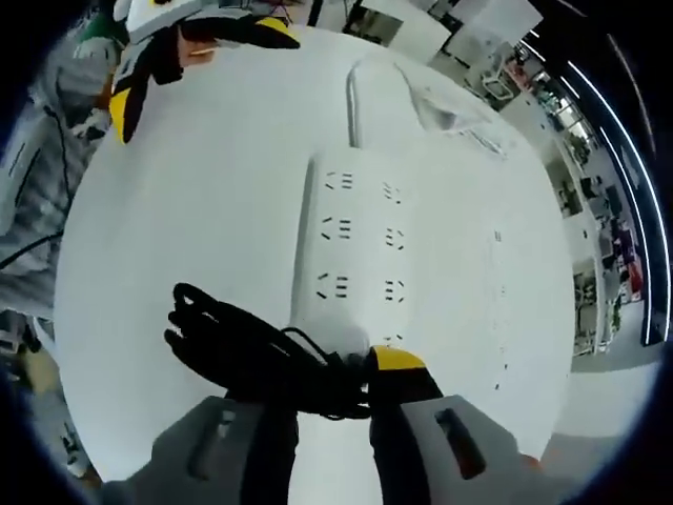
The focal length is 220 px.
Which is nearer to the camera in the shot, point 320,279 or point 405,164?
point 320,279

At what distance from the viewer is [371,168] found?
0.207 m

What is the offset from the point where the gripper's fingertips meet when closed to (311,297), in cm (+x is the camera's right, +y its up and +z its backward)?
(-2.9, 2.0, -4.4)

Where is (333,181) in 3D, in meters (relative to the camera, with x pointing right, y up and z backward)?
(-0.001, 0.065, -0.197)

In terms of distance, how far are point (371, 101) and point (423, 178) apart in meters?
0.148

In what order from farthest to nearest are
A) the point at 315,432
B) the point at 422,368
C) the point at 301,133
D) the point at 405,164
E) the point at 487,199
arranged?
1. the point at 487,199
2. the point at 405,164
3. the point at 301,133
4. the point at 315,432
5. the point at 422,368

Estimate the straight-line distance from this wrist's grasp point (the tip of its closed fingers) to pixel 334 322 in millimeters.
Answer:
36

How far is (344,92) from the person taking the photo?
273mm

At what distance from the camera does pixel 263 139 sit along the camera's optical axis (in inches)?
8.56

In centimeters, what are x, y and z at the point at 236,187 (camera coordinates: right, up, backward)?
(-9.7, 6.4, -19.7)

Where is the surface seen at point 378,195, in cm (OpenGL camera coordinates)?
(4.1, 5.4, -20.0)

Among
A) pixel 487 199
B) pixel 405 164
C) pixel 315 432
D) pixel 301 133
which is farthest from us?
pixel 487 199

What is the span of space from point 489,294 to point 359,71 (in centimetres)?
42.5

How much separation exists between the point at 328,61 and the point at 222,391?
19.55 inches

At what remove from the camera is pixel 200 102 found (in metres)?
0.207

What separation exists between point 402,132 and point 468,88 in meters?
3.034

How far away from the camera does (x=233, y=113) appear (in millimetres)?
216

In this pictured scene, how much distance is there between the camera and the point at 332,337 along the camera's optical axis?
158 mm

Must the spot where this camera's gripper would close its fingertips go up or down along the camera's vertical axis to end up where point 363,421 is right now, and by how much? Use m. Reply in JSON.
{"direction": "down", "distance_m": 0.109}

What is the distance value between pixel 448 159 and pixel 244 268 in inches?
12.69

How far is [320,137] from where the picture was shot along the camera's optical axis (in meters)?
0.237

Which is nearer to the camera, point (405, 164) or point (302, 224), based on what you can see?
point (302, 224)

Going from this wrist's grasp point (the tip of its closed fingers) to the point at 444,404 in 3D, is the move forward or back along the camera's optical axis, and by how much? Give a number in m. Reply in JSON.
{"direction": "back", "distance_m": 0.072}

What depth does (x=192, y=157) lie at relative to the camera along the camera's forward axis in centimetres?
19.1

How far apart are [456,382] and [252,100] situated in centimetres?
44.2

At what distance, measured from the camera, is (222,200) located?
0.191 meters

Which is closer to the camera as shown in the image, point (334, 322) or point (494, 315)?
point (334, 322)
